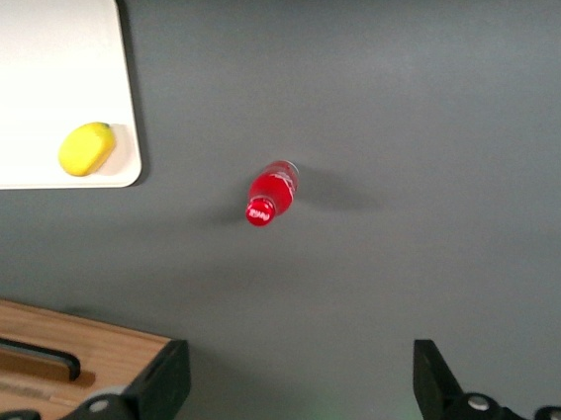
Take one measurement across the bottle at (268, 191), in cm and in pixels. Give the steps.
Actual size ≈ 4.8 cm
Edge pixels: (252, 184), (291, 203)
Size in the image = sqrt((291 - 252)^2 + (203 - 184)^2) = 43 px
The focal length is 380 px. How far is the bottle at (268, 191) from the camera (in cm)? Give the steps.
Depth = focal length * actual size / size in the image = 380 * 4.8 / 43 = 42.4 cm
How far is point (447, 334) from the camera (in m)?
0.63
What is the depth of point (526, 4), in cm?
49.0
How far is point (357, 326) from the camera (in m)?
0.62
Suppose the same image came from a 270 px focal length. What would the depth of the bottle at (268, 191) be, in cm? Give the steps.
Depth = focal length * actual size / size in the image = 270 * 4.8 / 43 = 30.1 cm
